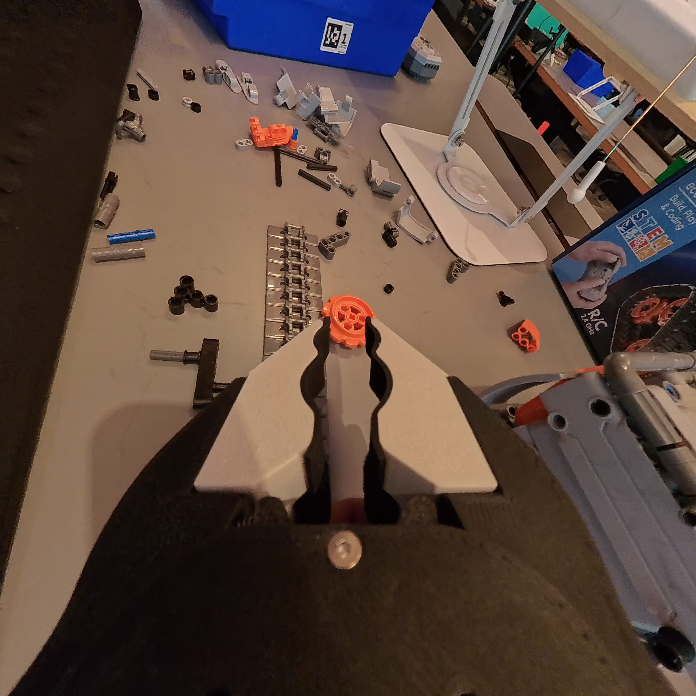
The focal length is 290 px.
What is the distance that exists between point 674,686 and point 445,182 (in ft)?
1.430

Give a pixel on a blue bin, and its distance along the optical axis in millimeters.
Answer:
(312, 30), 340 millimeters

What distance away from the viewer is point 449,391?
0.089 m

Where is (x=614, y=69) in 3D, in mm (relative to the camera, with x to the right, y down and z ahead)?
(191, -200, 209)

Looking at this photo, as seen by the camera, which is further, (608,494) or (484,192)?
(484,192)

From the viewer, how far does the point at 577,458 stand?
4.25 inches

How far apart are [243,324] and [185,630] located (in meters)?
0.155

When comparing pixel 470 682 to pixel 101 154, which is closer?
pixel 470 682

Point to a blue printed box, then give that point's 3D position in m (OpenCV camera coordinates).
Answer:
(640, 271), at (0.273, -0.072, 0.273)

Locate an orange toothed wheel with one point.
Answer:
(347, 319)

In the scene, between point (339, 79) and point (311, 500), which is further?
point (339, 79)

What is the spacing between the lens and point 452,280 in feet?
0.881

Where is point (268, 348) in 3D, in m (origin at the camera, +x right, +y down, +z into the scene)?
(-0.048, 0.001, 0.176)

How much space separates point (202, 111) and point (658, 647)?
1.312ft

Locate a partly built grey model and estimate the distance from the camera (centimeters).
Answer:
[602,433], 10.1 centimeters

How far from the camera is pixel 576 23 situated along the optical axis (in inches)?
8.42

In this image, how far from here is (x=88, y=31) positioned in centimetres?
21.6

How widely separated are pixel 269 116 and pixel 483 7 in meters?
2.871

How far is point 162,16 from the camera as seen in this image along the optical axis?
29.7 centimetres

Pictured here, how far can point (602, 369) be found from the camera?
12.5 cm

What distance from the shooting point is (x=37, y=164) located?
6.11 inches
